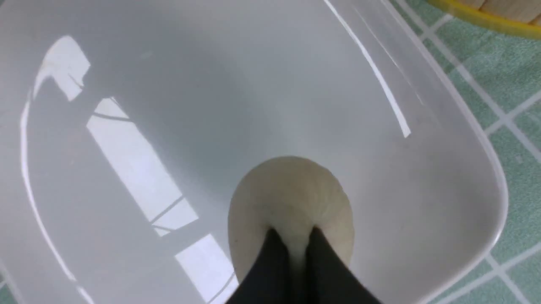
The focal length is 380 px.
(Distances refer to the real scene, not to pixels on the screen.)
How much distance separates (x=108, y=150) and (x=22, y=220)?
0.076 meters

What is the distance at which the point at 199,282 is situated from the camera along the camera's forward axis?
0.657 ft

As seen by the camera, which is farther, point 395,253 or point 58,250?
point 58,250

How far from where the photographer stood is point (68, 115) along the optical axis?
22.1 centimetres

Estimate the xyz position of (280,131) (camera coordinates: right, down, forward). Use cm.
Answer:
(0.1, -1.3, 18.4)

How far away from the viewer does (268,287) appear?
82mm

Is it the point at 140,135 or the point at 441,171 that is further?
the point at 140,135

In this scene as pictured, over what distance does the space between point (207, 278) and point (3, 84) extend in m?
0.171

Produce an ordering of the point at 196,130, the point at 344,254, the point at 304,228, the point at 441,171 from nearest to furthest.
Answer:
1. the point at 304,228
2. the point at 344,254
3. the point at 441,171
4. the point at 196,130

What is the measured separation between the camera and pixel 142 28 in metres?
0.205

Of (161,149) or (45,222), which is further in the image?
(45,222)

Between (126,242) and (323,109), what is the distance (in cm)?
13.0

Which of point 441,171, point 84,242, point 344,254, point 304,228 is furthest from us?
point 84,242

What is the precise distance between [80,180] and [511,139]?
21.9 centimetres

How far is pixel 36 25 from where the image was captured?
222mm

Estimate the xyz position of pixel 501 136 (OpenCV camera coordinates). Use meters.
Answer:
(0.094, -0.010, 0.163)

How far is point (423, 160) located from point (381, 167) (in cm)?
1.8

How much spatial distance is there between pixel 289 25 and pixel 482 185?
0.108m

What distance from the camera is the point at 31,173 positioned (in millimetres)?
230

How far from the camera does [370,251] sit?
172 millimetres

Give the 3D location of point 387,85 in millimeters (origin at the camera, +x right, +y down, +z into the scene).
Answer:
(47, -32, 165)

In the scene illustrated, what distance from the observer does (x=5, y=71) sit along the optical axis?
0.231 meters

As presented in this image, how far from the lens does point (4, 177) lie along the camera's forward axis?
23.6cm
